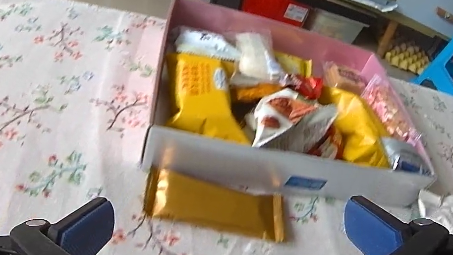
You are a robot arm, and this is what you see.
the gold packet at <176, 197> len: 4.1 inches
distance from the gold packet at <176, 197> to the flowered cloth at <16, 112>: 5.7 inches
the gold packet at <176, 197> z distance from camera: 9.7 inches
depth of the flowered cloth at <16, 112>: 10.1 inches
